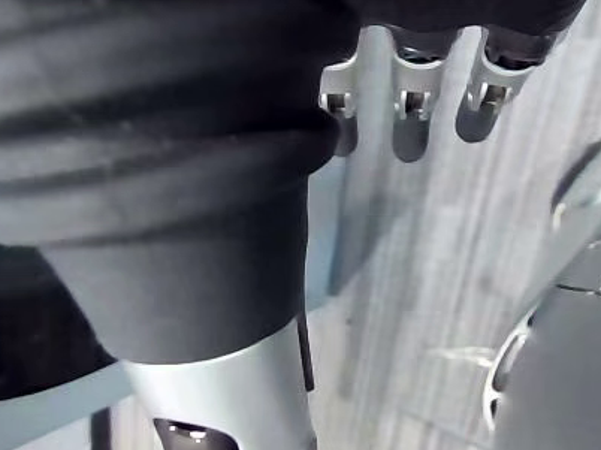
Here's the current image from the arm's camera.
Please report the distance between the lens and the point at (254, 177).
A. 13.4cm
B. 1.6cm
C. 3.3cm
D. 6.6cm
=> D. 6.6cm
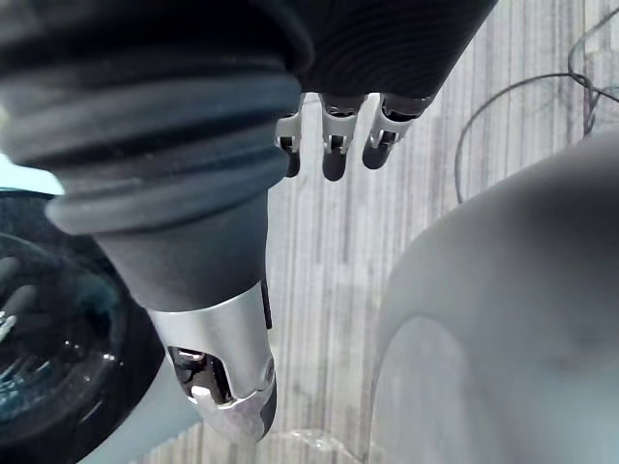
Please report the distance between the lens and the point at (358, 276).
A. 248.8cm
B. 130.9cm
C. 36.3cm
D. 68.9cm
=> D. 68.9cm
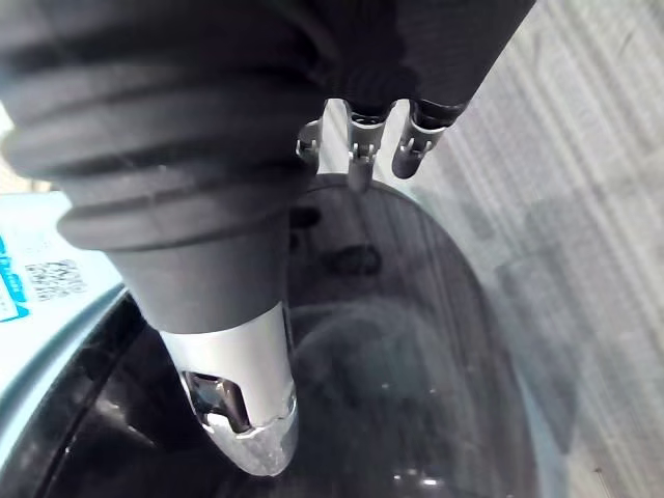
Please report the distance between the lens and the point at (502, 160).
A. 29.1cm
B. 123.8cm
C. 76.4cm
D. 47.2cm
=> D. 47.2cm
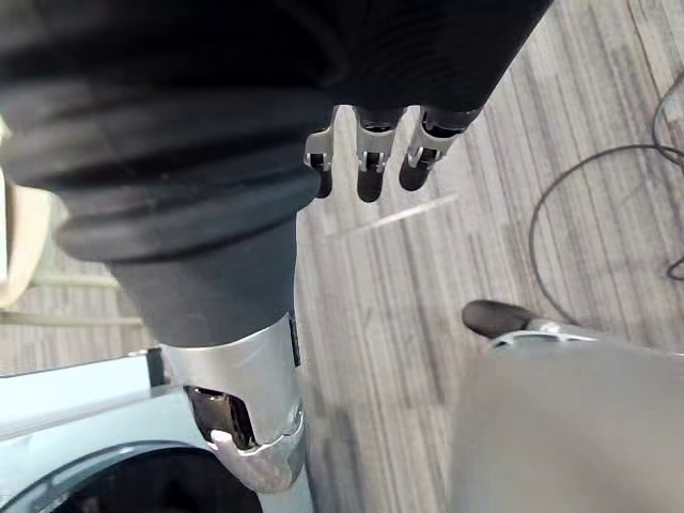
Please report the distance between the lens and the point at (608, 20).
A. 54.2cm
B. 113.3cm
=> A. 54.2cm
